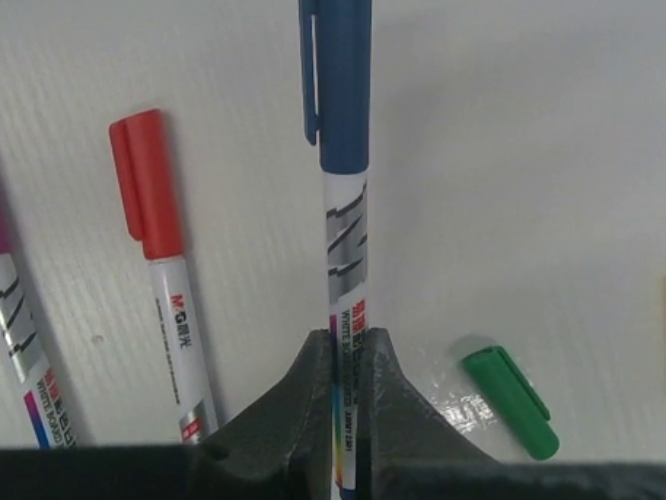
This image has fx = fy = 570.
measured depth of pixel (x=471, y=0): 17.4 centimetres
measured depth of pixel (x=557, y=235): 18.1 centimetres
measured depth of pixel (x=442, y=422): 8.8 centimetres
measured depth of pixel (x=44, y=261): 16.5 centimetres
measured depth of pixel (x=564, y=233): 18.1 centimetres
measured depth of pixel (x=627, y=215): 18.3 centimetres
